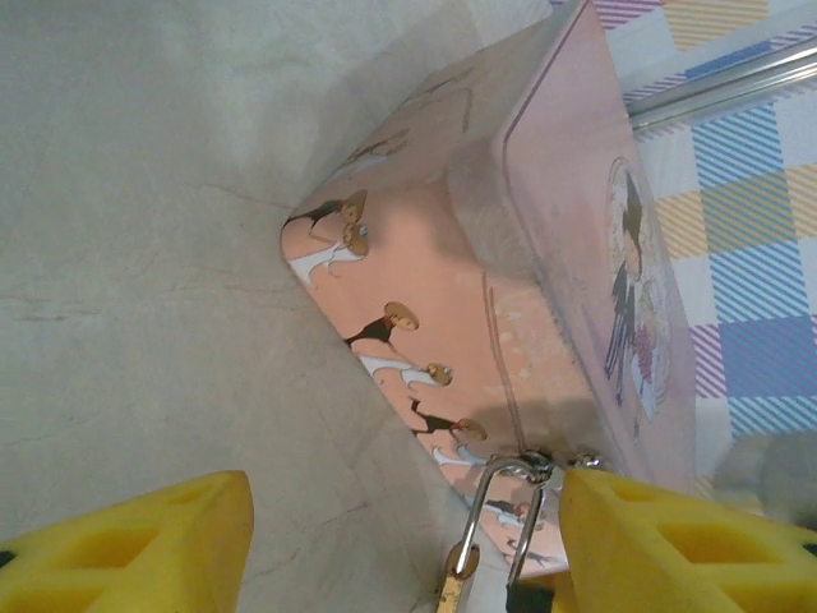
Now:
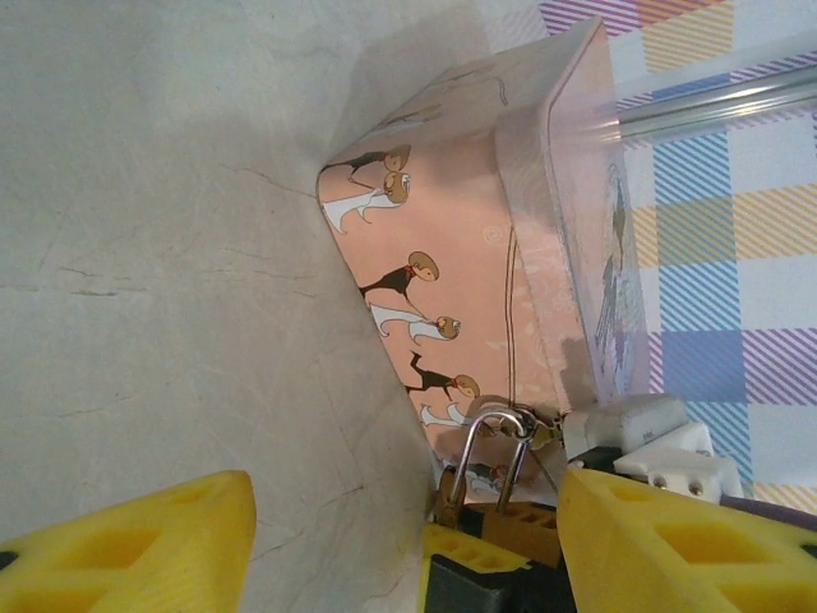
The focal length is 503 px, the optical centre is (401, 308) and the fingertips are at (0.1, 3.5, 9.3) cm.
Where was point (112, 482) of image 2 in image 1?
[69, 508]
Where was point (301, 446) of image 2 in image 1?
[290, 464]
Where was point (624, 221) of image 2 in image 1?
[641, 216]
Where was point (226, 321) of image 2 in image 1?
[194, 339]
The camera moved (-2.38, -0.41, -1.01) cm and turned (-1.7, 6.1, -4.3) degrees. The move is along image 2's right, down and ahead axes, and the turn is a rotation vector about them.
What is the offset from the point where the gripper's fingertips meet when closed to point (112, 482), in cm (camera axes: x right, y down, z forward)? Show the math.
Same point in image 1: (69, 508)
Lens distortion: small
Without the rotation = (69, 508) rotated by (1.7, -6.1, 4.3) degrees = (-25, 477)
Parallax in x = -25 - 112 = -137 px
Pixels from centre = -25 - 401 = -426 px
Depth = (focal length * move right - pixels from centre * move ahead) / parallax = (503 * (-2.38) - (-426) * (-1.01)) / (-137) = (-1197.14 - 430.26) / (-137) = -1627.4 / (-137) = 11.9 cm
Right of the camera = (x - centre x) * depth / focal length = (112 - 401) * 11.9 / 503 = -6.8 cm
Down from the camera = (y - centre y) * depth / focal length = (482 - 308) * 11.9 / 503 = 4.1 cm
From the fingertips = (right, down, depth) - fingertips = (-6.8, 4.1, 11.9) - (0.1, 3.5, 9.3) = (-6.9, 0.6, 2.6) cm
Between the fingers? no
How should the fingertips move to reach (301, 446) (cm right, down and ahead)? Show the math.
Same point in image 1: (290, 464)
Lens distortion: small
Without the rotation = (290, 464) rotated by (1.7, -6.1, 4.3) degrees = (222, 441)
Parallax in x = 222 - 301 = -79 px
Pixels from centre = 222 - 401 = -179 px
Depth = (focal length * move right - pixels from centre * move ahead) / parallax = (503 * (-2.38) - (-179) * (-1.01)) / (-79) = (-1197.14 - 180.79) / (-79) = -1377.93 / (-79) = 17.4 cm
Right of the camera = (x - centre x) * depth / focal length = (301 - 401) * 17.4 / 503 = -3.5 cm
Down from the camera = (y - centre y) * depth / focal length = (446 - 308) * 17.4 / 503 = 4.8 cm
From the fingertips = (right, down, depth) - fingertips = (-3.5, 4.8, 17.4) - (0.1, 3.5, 9.3) = (-3.6, 1.3, 8.1) cm
Between the fingers? no
